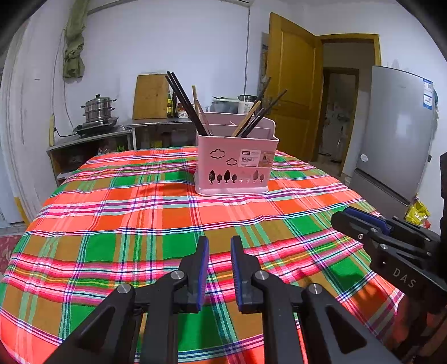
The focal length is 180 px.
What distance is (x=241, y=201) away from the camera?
0.307 meters

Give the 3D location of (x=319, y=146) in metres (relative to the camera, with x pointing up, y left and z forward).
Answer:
(0.774, -2.039, 3.276)

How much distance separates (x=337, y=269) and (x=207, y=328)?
0.174m

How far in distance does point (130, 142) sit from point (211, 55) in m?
1.173

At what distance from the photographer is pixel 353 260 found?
0.181 metres

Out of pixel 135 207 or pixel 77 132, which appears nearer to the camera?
pixel 135 207

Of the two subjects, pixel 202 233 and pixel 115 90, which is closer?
pixel 202 233

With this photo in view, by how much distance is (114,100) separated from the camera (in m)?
1.127

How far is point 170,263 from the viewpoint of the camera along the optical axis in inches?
6.94

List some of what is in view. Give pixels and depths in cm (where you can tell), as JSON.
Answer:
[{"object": "wooden door", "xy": [292, 89], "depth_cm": 154.2}, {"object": "grey fridge", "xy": [395, 132]}, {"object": "counter", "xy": [109, 134], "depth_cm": 99.6}, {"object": "pink plastic utensil basket", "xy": [234, 164], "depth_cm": 30.9}, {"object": "plaid tablecloth", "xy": [137, 224], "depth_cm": 22.4}]

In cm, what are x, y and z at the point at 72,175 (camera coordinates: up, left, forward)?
(3.0, 42.1, 35.5)

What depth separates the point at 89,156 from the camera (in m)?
1.105

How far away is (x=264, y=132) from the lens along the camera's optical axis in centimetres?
33.7

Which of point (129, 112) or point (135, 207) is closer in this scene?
point (135, 207)

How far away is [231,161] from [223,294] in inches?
8.45

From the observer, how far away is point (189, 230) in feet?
0.750

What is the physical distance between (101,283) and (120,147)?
1.247 meters

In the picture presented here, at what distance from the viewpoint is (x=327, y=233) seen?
0.238m
